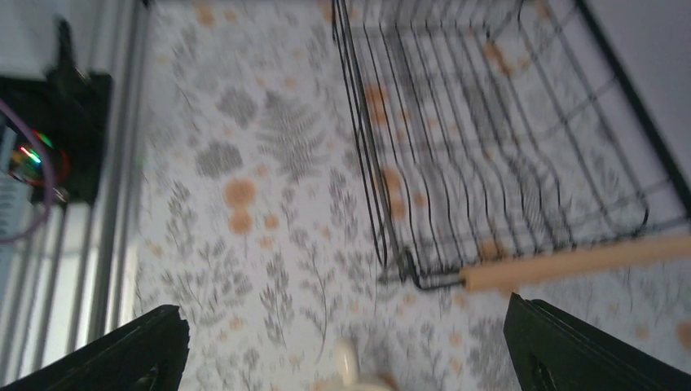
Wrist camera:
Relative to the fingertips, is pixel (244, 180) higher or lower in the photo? Higher
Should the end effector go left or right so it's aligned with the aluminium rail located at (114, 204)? Left
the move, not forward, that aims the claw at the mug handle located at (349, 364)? Left: 4 millimeters / down: 258 millimeters
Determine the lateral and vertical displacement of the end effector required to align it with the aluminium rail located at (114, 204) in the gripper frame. Left: 301 millimeters / down: 120 millimeters
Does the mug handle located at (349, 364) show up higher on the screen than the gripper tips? No
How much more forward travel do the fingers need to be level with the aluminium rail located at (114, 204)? 309 millimeters
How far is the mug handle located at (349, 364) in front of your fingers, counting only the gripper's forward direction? 197 millimeters
